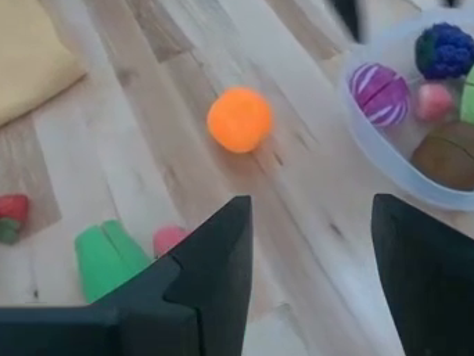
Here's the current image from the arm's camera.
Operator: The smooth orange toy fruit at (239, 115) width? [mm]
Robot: 50
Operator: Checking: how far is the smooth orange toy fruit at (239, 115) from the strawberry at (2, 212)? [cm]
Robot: 19.8
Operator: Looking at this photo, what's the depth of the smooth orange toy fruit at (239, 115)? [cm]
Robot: 35.7
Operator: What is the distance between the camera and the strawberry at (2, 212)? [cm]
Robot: 34.7
